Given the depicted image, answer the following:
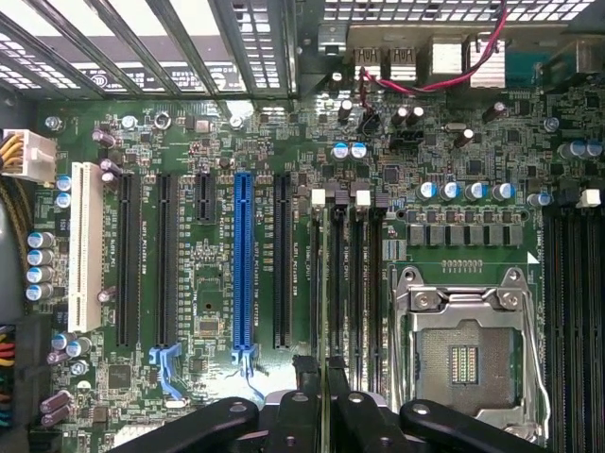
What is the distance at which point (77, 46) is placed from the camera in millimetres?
151

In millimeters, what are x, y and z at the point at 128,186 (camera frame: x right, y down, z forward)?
(-92, -24, 197)

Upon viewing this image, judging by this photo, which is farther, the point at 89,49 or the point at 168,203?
the point at 168,203

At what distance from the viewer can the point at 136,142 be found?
0.661 ft

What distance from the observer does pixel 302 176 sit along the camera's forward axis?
7.88 inches

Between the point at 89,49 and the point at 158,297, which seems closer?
the point at 89,49

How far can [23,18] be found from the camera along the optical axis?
13.2 centimetres

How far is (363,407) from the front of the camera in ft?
0.321

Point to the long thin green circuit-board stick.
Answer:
[323, 282]

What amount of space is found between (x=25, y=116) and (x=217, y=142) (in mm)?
105

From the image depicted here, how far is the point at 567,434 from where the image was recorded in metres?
0.192

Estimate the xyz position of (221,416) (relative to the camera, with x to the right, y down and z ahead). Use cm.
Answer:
(-1.9, 4.4, 8.8)

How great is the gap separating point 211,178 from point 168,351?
9.2cm

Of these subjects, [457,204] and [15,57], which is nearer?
[15,57]

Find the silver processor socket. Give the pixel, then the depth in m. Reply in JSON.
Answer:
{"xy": [463, 354], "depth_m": 0.194}

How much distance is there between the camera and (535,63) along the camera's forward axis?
194 millimetres

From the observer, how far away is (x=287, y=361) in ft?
0.643

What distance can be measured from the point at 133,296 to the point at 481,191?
191 millimetres

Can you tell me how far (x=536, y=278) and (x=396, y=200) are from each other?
0.282ft
